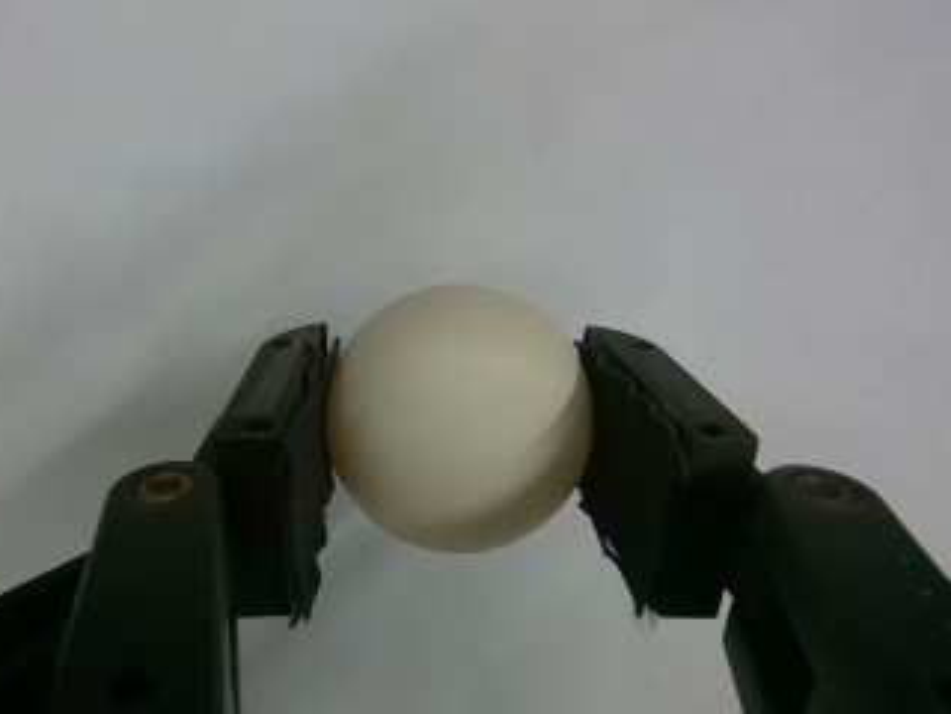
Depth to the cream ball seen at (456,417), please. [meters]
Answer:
0.083 metres
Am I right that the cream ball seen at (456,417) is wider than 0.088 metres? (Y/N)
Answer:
N
